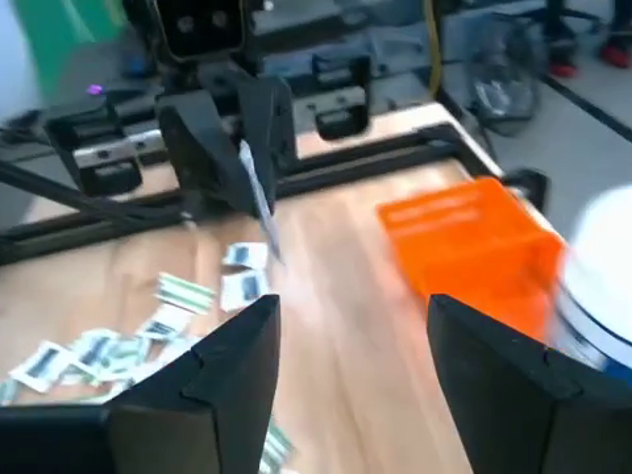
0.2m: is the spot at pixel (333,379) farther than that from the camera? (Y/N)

Y

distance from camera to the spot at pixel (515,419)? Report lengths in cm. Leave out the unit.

6.7

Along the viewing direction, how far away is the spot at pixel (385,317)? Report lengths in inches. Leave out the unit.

18.3

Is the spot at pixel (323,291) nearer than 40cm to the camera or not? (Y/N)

N

